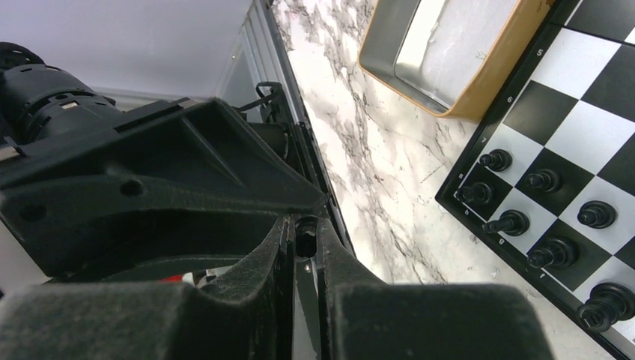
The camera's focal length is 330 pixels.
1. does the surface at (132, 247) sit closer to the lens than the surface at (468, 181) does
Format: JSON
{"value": true}
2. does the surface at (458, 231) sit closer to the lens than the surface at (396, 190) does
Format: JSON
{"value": true}
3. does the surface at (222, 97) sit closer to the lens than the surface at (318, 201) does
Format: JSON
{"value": false}
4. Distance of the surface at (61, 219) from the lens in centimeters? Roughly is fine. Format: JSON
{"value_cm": 13}
